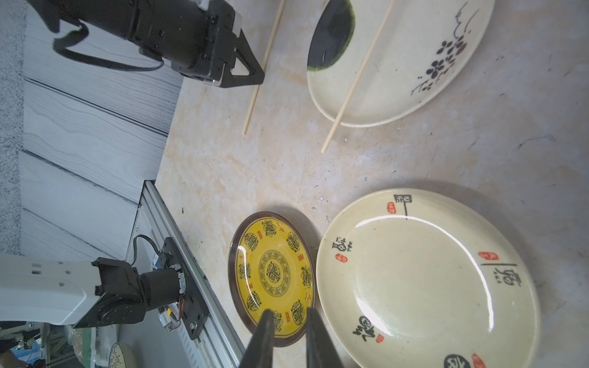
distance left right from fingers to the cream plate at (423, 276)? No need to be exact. Close to 11 cm right.
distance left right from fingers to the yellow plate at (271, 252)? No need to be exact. Close to 3 cm left.
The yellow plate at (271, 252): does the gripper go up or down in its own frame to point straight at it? Shift down.
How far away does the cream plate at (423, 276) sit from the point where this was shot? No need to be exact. Around 17 cm.
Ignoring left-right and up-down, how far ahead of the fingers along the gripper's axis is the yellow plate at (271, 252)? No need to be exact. 15 cm along the approach axis.
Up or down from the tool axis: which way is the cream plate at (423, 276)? The gripper should go down.
